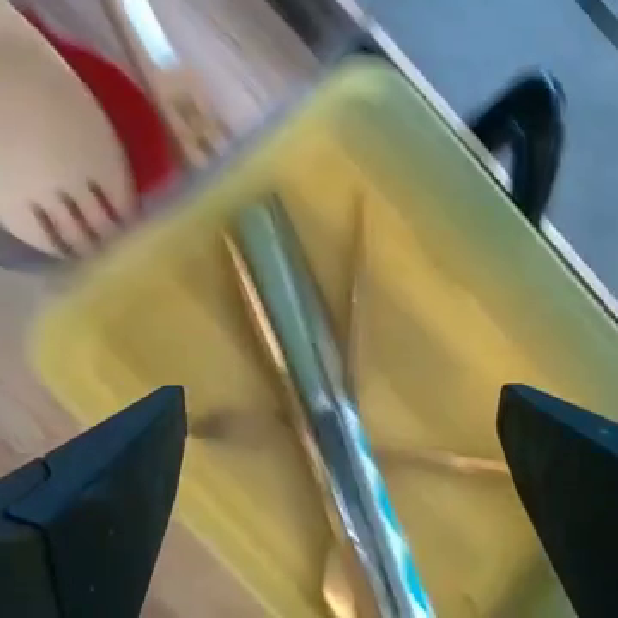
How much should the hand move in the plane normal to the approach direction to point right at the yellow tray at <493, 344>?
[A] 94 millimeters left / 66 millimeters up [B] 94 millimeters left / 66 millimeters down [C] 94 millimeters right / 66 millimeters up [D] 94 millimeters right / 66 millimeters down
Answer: [D] 94 millimeters right / 66 millimeters down
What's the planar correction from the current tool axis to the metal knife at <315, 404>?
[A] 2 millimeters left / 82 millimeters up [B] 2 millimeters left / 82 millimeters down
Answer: [B] 2 millimeters left / 82 millimeters down
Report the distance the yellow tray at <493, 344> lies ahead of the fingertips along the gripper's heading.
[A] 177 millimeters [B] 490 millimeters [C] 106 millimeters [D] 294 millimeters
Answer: [A] 177 millimeters
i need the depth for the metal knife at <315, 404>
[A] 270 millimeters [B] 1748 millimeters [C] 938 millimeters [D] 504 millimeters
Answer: [A] 270 millimeters
